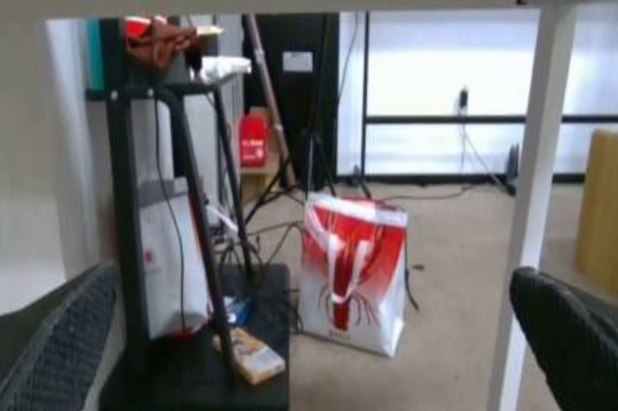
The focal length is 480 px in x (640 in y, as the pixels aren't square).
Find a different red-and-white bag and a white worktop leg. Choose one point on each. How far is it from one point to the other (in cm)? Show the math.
Different red-and-white bag: at (353, 284), depth ≈ 132.5 cm
White worktop leg: at (526, 217), depth ≈ 74.7 cm
Offset across the image ≈ 20.1 cm
Depth offset = 132.5 - 74.7 = 57.8 cm
Distance = sqrt(offset across the image^2 + depth offset^2) = sqrt(20.1^2 + 57.8^2) = 61.2 cm
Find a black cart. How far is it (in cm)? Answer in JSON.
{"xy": [201, 394], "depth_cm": 108.5}
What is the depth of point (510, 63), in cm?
282.5
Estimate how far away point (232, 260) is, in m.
1.696
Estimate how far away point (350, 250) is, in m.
1.320
